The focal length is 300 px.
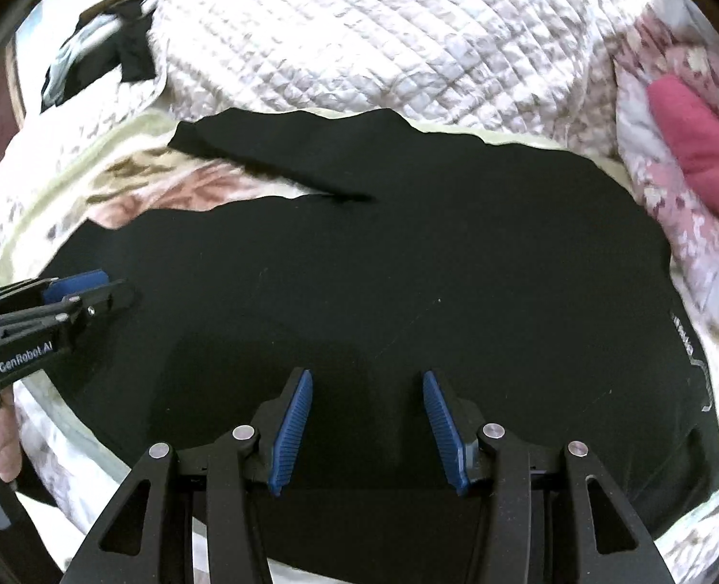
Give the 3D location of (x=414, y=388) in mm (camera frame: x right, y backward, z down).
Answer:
(24, -122, 42)

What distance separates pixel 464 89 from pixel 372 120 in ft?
0.587

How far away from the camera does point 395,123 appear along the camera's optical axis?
298mm

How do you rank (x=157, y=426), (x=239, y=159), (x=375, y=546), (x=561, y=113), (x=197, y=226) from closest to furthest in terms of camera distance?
(x=375, y=546) → (x=157, y=426) → (x=197, y=226) → (x=239, y=159) → (x=561, y=113)

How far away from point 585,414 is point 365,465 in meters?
0.107

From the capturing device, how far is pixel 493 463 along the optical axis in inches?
2.48

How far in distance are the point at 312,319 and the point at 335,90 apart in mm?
406

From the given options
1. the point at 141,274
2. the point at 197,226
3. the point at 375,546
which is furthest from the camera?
the point at 197,226

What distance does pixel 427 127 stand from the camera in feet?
1.115

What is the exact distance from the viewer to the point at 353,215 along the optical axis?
0.188 meters

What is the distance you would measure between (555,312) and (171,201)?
1.065 ft

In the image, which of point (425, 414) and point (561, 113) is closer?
point (425, 414)

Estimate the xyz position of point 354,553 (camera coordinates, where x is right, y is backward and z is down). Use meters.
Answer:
(-0.003, -0.084, 0.103)

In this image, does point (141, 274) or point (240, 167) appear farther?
point (240, 167)

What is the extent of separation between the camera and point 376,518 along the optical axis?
9.2 centimetres

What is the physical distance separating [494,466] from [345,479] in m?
0.065

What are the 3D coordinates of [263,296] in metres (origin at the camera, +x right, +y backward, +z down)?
(-0.053, -0.157, 0.002)

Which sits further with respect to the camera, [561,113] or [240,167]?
[561,113]

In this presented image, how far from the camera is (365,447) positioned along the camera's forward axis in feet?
0.358

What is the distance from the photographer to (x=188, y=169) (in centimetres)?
31.4

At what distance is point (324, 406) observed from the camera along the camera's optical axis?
4.75 inches

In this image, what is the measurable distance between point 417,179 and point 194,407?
215 mm

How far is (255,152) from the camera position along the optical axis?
0.855 feet
